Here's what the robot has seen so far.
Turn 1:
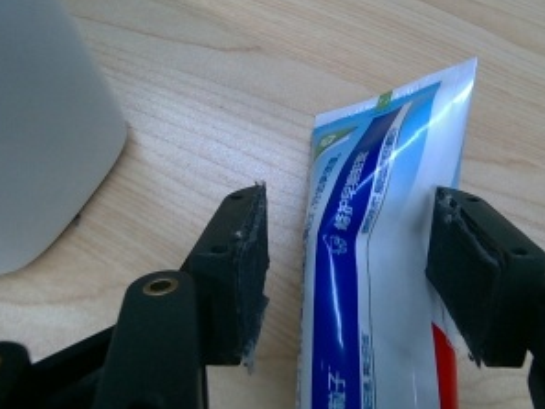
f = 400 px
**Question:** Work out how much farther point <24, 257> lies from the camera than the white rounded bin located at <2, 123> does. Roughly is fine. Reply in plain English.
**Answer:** Around 31mm deeper.

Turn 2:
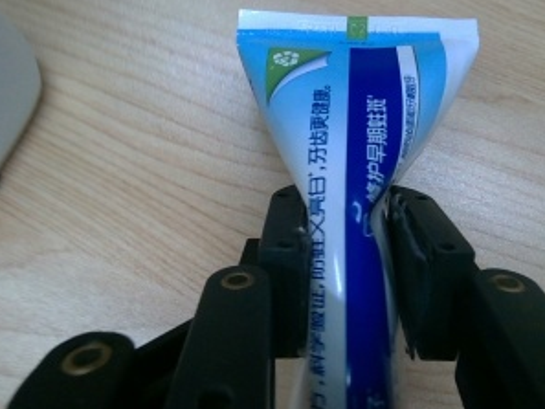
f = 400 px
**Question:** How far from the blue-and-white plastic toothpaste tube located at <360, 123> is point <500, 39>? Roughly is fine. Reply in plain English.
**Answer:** roughly 77mm

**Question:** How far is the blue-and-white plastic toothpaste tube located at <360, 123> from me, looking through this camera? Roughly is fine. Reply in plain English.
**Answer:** The blue-and-white plastic toothpaste tube located at <360, 123> sits about 79mm away.

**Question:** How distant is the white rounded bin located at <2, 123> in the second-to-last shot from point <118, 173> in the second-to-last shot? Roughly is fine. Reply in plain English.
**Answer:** Around 49mm.

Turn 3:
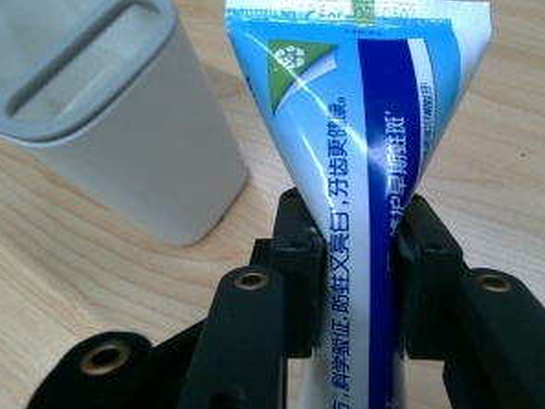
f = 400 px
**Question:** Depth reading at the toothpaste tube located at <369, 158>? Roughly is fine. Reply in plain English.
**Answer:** About 75mm.

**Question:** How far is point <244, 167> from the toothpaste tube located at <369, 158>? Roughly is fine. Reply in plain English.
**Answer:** roughly 165mm

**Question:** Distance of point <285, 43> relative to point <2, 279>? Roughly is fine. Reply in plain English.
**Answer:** Just about 252mm.

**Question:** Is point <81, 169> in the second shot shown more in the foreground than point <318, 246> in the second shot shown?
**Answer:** No.

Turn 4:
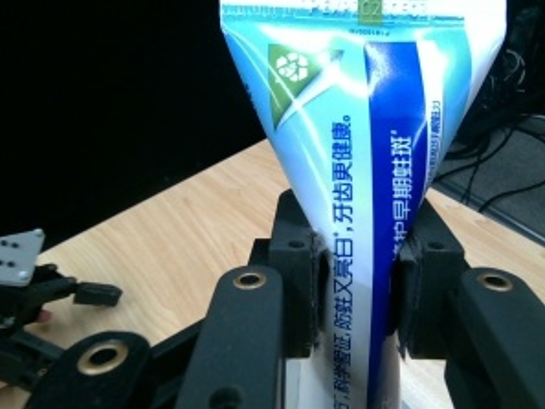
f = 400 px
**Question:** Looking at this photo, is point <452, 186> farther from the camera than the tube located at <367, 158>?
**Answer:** Yes.

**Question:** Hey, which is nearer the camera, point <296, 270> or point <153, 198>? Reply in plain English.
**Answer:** point <296, 270>

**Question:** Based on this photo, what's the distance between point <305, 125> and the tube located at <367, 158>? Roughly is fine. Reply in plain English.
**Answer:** Close to 13mm.

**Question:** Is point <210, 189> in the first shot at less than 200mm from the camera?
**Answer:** Yes.

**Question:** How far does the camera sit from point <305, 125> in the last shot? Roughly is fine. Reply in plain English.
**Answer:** Depth: 74mm.

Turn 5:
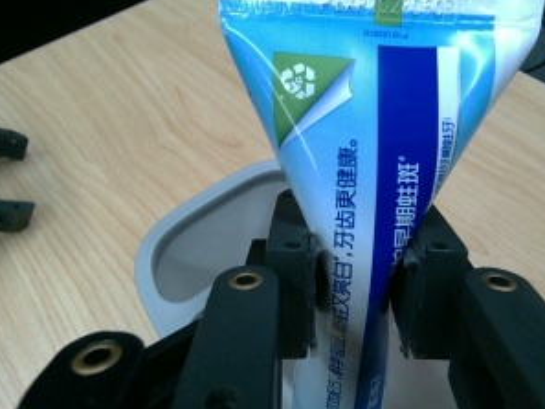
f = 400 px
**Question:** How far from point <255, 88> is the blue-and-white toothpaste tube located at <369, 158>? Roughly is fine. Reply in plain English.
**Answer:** That's roughly 24mm.

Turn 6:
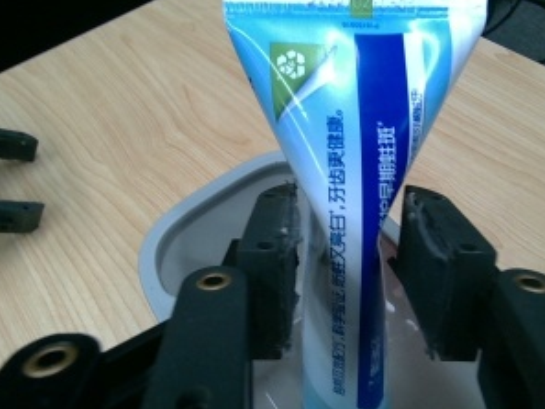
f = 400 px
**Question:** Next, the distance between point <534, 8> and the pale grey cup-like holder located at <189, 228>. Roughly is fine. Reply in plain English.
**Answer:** Close to 1706mm.

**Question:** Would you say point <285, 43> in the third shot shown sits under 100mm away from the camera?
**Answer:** Yes.

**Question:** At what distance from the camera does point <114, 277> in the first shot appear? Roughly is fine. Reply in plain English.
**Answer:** Depth: 126mm.

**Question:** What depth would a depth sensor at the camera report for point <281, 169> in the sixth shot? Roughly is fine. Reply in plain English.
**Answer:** 152mm from the camera.

